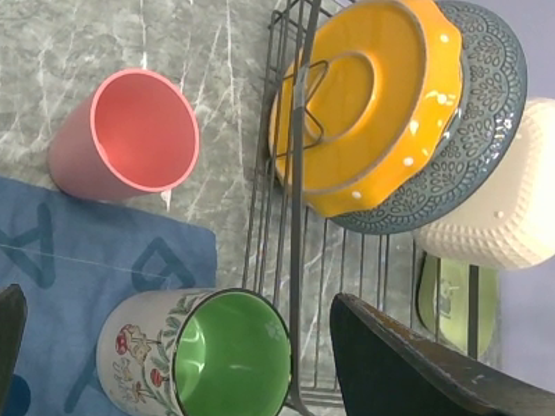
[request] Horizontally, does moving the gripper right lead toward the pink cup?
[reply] No.
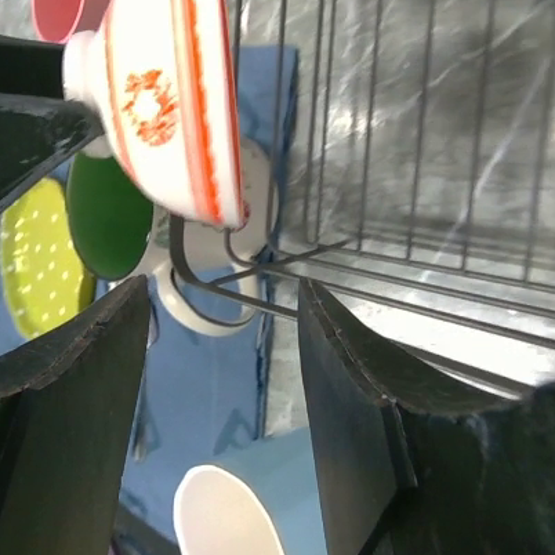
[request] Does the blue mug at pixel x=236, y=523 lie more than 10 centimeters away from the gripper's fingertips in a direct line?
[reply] Yes.
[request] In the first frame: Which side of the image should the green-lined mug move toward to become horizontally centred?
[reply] Right.
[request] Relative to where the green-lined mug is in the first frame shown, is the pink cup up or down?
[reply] Up.
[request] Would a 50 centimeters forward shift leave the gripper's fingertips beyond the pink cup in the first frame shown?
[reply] Yes.
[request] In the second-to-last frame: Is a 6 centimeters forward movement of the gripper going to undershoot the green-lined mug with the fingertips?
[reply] Yes.
